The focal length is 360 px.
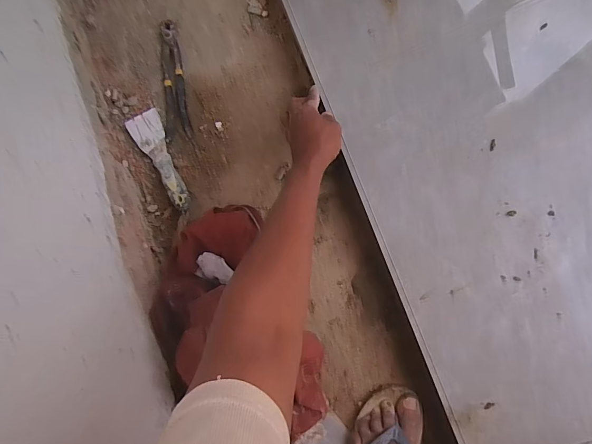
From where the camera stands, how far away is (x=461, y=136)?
1.761ft

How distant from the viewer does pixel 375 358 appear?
578mm

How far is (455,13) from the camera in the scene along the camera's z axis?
0.55 meters

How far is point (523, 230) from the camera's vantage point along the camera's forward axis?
511 mm

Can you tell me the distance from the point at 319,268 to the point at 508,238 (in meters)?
0.28

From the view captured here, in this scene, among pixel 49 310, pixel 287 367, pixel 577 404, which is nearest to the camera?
pixel 287 367

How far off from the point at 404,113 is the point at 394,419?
0.46 m

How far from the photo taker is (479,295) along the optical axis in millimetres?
515

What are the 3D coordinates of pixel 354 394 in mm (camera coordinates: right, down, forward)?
(93, 273, 576)

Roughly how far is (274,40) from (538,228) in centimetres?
51.4

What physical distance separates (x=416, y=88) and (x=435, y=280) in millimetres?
290

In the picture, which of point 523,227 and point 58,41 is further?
point 58,41

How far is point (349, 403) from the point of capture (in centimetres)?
58.0

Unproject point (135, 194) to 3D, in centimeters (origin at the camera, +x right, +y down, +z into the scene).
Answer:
(-27.9, -4.8, 63.4)

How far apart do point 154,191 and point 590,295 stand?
2.242 ft

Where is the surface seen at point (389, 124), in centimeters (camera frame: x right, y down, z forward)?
(14.2, -14.9, 55.5)

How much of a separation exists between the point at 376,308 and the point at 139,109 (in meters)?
0.54

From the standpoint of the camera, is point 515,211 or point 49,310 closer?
point 49,310

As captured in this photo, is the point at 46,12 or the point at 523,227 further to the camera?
the point at 46,12

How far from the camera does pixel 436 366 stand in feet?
1.69

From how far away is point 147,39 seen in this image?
26.43 inches

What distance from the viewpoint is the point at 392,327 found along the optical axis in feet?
1.89

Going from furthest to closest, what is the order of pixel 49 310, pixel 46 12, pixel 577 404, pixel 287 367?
1. pixel 46 12
2. pixel 577 404
3. pixel 49 310
4. pixel 287 367
